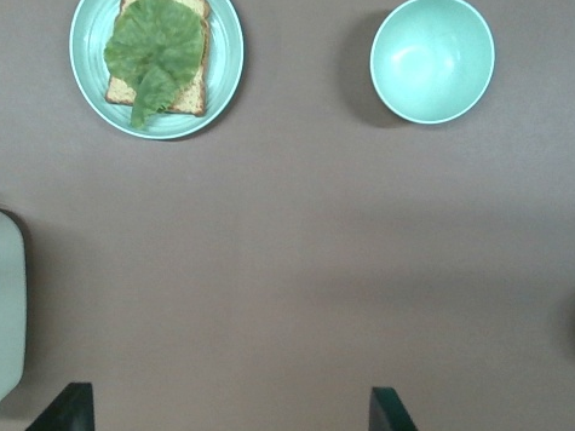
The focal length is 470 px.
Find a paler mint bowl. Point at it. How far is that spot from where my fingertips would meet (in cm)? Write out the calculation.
Where the fingertips would meet: at (232, 412), depth ~ 16.4 cm
Paler mint bowl: at (432, 57), depth ~ 54.6 cm
Forward = object depth - fingertip depth = 54.6 - 16.4 = 38.2 cm
Right of the fingertips ~ 21.1 cm
Down from the fingertips ~ -27.0 cm
Straight-line distance = sqrt(forward**2 + right**2 + down**2) = sqrt(38.2**2 + 21.1**2 + (-27.0)**2) = 51.3 cm
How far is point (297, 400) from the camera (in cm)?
63.3
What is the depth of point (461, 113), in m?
0.52
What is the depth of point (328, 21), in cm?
55.1
